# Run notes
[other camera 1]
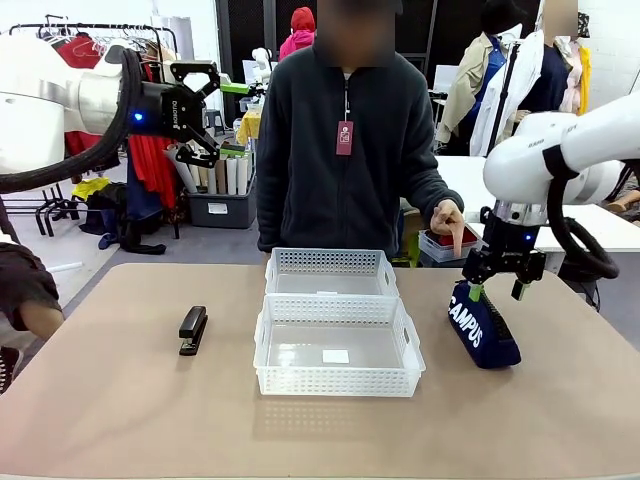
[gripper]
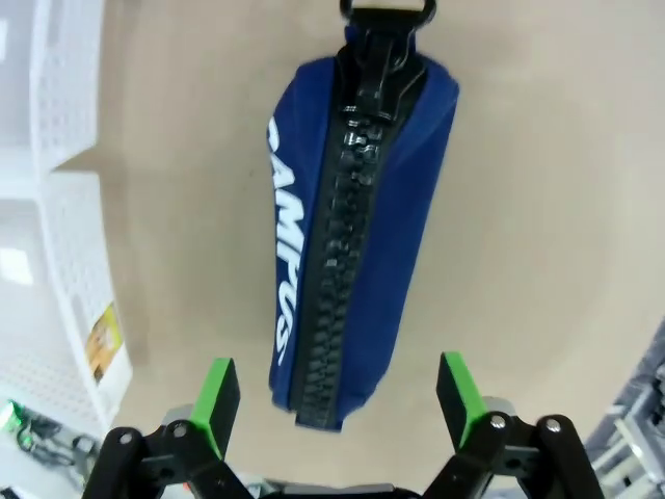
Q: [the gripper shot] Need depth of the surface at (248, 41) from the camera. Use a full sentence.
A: The estimated depth of the surface at (248, 41) from the camera is 19 cm.
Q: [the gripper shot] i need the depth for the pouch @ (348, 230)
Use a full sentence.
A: The distance between the camera and the pouch @ (348, 230) comes out to 14 cm.
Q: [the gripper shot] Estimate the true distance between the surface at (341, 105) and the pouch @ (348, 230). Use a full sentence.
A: The actual distance between the surface at (341, 105) and the pouch @ (348, 230) is close to 5 cm.
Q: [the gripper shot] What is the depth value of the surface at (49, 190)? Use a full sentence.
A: Looking through the camera, the surface at (49, 190) is about 17 cm away.
